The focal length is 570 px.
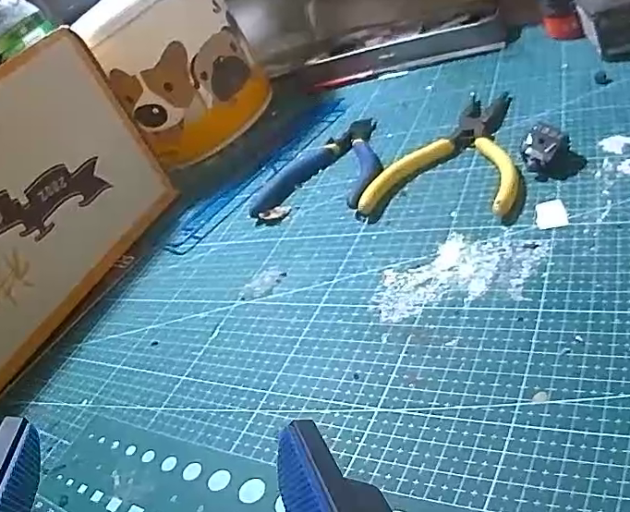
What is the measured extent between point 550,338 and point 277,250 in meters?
0.16

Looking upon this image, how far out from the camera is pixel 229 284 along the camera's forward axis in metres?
0.30

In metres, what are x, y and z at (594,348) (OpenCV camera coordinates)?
(0.097, 0.029, 0.176)

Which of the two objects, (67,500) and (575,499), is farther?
(67,500)

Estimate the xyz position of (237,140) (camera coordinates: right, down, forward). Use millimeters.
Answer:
(-61, -95, 461)

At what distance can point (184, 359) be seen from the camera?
0.858ft

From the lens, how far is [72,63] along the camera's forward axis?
0.35 meters

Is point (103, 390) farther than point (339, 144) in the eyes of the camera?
No

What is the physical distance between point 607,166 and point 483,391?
0.13 meters

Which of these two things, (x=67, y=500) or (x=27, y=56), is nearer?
(x=67, y=500)

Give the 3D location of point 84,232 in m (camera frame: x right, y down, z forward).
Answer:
(-0.150, -0.017, 0.353)

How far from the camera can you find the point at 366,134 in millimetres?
366

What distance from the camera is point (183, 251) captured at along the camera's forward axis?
0.35m

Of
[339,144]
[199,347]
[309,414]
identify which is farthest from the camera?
[339,144]

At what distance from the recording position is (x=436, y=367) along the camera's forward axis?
20.0 centimetres

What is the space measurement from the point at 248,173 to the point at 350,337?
0.21 m

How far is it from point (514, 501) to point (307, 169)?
251 mm

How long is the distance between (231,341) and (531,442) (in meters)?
0.15

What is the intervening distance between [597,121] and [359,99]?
19.7 cm

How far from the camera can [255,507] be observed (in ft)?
0.59

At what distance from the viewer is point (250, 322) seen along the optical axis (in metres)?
0.27

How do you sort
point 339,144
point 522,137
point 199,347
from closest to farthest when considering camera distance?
point 199,347, point 522,137, point 339,144

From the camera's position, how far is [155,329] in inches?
11.56
